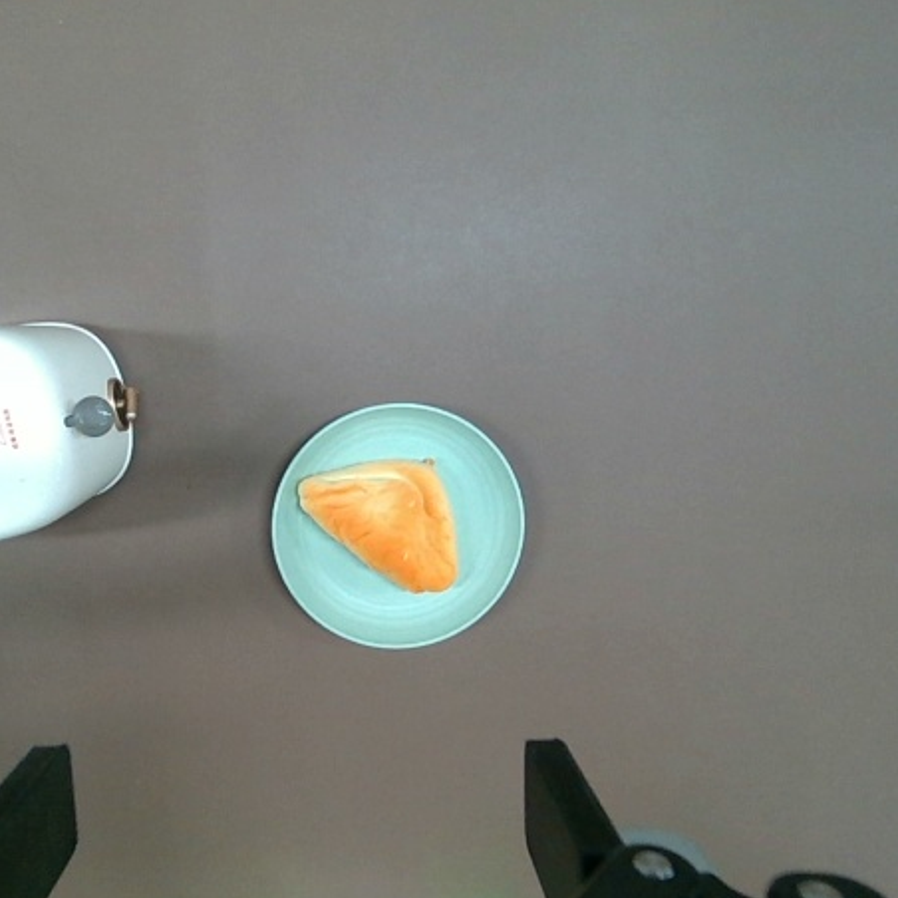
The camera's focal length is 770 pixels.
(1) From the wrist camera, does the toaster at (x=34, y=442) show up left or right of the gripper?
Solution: Left
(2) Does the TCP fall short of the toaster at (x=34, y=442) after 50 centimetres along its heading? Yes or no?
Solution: No
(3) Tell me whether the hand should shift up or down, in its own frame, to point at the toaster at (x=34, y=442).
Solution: Up
